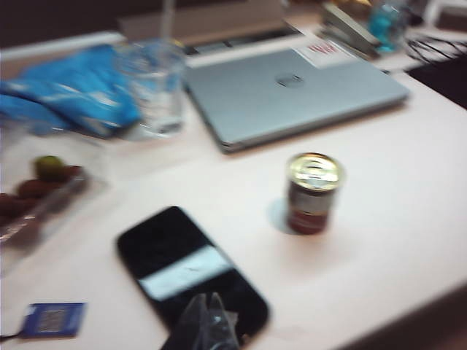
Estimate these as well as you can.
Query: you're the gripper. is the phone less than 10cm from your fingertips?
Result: no
